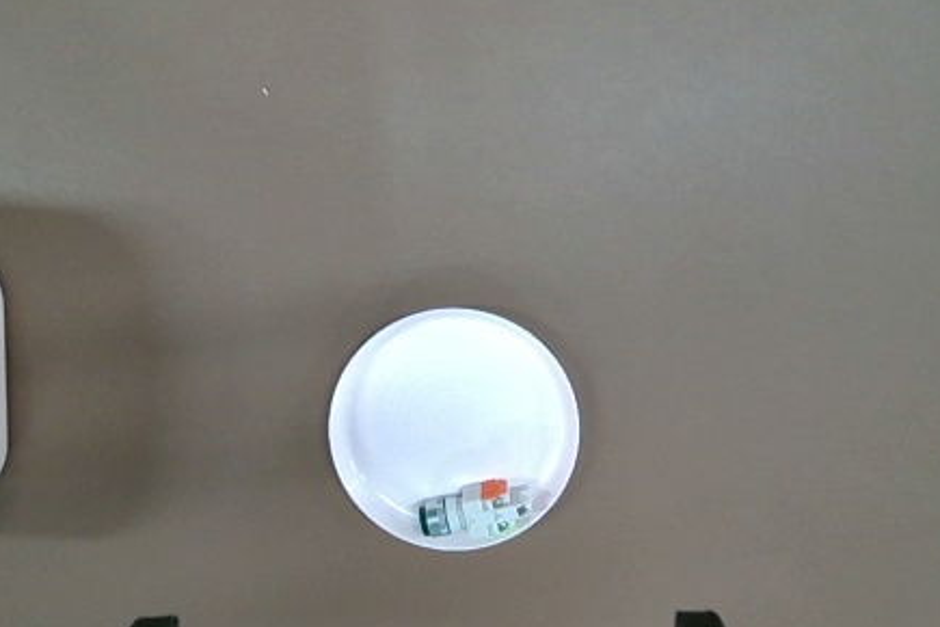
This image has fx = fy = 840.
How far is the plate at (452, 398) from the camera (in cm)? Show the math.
True size ≈ 18.3 cm
Edges: (329, 429), (578, 429)
Apparent size = 578 - 329 = 249 px
Depth = focal length * true size / apparent size = 840 * 18.3 / 249 = 61.7 cm
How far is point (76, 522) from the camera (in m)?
0.651
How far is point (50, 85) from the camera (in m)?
0.598
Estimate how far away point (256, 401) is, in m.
0.632
